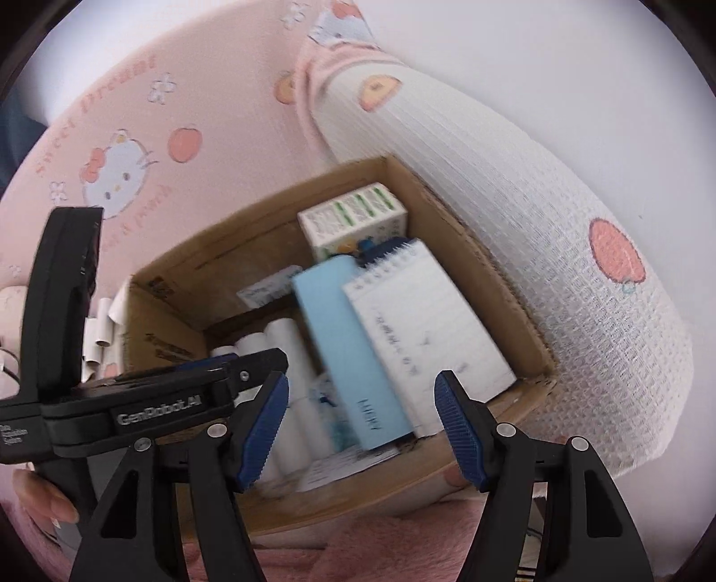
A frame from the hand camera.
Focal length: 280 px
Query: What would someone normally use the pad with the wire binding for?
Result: writing
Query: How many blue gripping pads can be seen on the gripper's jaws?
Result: two
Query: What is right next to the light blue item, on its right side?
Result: a white spiral notepad
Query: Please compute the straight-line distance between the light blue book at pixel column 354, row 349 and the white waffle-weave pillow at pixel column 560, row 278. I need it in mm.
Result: Roughly 149mm
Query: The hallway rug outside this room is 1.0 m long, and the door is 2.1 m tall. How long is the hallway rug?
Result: 1.0 m
